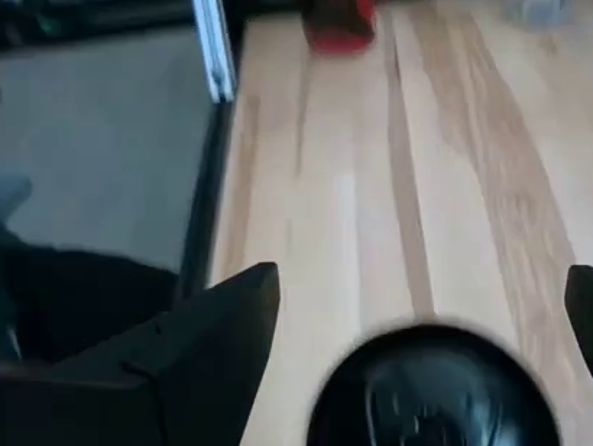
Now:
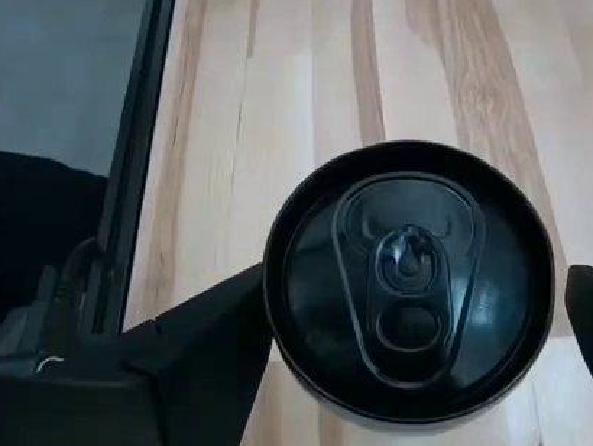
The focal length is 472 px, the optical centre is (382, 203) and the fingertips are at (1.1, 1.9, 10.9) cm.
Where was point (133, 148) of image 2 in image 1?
[198, 259]
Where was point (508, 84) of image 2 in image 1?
[540, 189]
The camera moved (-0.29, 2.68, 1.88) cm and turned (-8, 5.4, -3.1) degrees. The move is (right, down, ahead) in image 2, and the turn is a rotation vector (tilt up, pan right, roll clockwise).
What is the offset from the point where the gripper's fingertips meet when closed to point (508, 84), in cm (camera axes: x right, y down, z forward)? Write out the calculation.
Same point in image 1: (540, 189)
Lens distortion: small
Without the rotation = (540, 189) rotated by (8, -5.4, 3.1) degrees = (496, 131)
Shift in y = 131 - 84 = 47 px
Pixels from centre = 131 - 203 = -72 px
Depth = (focal length * move down - pixels from centre * move ahead) / shift = (472 * 2.68 - (-72) * 1.88) / 47 = (1264.96 - (-135.36)) / 47 = 1400.32 / 47 = 29.8 cm
Right of the camera = (x - centre x) * depth / focal length = (508 - 382) * 29.8 / 472 = 8.0 cm
Down from the camera = (y - centre y) * depth / focal length = (84 - 203) * 29.8 / 472 = -7.5 cm
From the fingertips = (right, down, depth) - fingertips = (8.0, -7.5, 29.8) - (1.1, 1.9, 10.9) = (6.9, -9.4, 18.9) cm
Is that point where the fingertips would close? no
